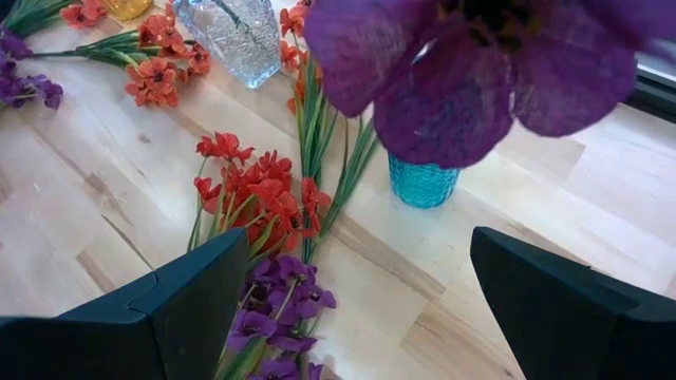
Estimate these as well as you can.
With the origin at the small purple blossom at 251,325 and x increasing to the left in the image, is the blue vase at 424,183's x coordinate negative or positive?
Answer:
negative
Horizontally speaking, is the small purple blossom at 251,325 between the blue vase at 424,183 and the left edge of the image?
Answer:
yes
If each object's y is its pixel distance from the top edge of the image, which is nearer zero, the blue vase at 424,183 or the small purple blossom at 251,325?
Answer:
the blue vase
If this photo were rotated 180 degrees, which would then sit nearer the top edge, the blue vase at 424,183 or the small purple blossom at 251,325?
Answer:
the small purple blossom
